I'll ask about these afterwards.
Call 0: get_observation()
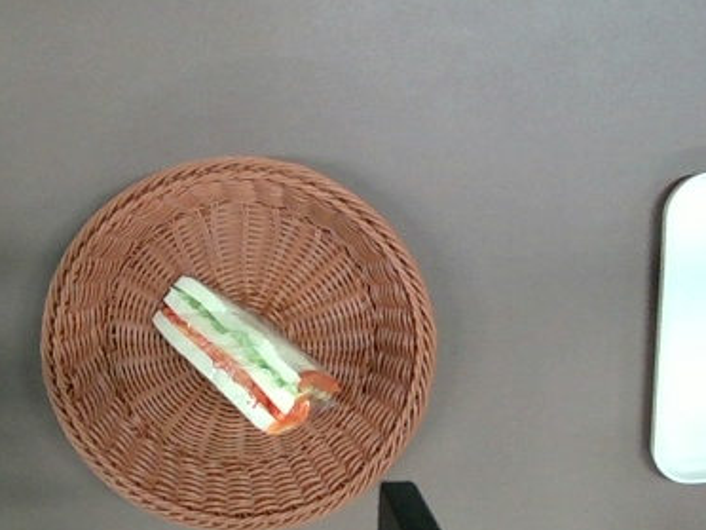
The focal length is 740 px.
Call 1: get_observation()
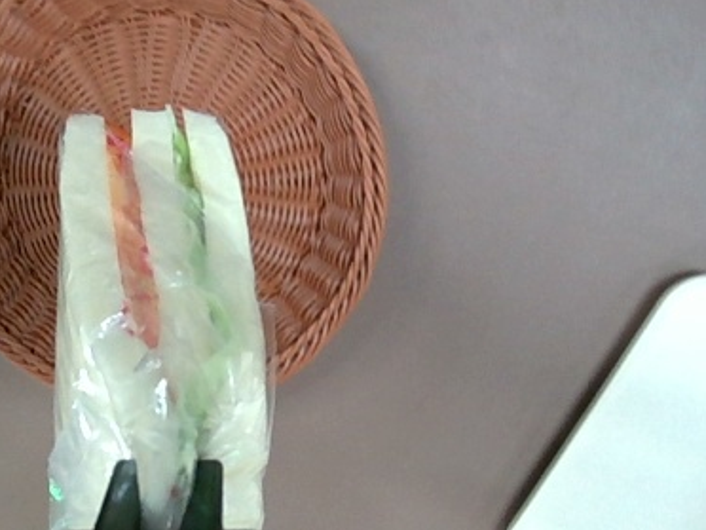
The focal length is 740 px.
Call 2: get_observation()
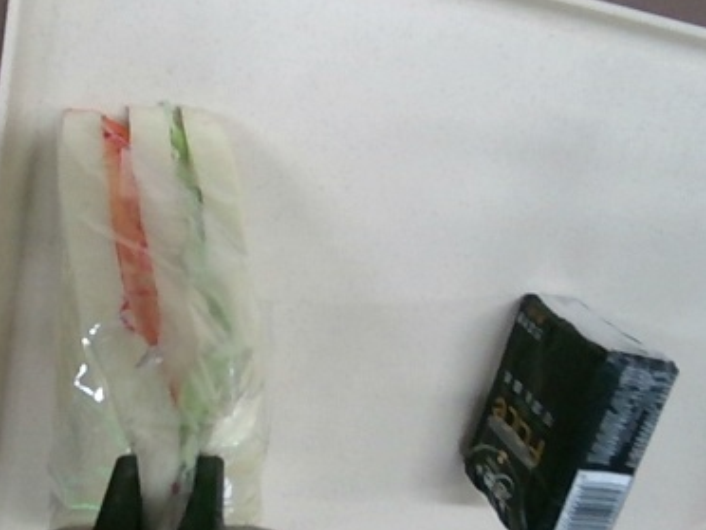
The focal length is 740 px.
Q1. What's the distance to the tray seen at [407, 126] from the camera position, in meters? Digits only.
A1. 0.243

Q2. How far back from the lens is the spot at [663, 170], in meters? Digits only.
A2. 0.270

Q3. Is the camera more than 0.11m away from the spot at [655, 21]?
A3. yes

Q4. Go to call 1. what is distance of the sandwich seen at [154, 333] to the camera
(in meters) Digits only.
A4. 0.174

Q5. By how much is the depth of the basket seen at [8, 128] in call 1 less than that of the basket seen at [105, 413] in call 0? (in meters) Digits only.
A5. 0.105

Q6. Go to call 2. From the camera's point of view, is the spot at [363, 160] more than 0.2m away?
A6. yes

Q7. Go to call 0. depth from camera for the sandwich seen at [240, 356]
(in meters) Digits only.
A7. 0.500

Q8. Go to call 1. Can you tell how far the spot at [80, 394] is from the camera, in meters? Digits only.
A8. 0.162

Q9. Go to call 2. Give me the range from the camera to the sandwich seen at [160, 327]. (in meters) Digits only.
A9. 0.171

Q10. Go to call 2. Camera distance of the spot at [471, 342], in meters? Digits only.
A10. 0.274

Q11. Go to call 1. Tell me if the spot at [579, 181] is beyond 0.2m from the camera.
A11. yes

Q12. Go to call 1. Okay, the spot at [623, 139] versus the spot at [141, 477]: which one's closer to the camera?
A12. spot at [141, 477]

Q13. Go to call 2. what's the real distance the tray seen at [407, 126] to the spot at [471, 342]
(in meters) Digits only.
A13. 0.083

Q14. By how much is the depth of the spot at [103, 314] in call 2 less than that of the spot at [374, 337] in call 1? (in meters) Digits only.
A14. 0.358

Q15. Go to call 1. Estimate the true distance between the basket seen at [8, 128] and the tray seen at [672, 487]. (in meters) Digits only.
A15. 0.537

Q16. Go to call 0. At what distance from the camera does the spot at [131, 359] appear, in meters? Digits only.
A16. 0.577

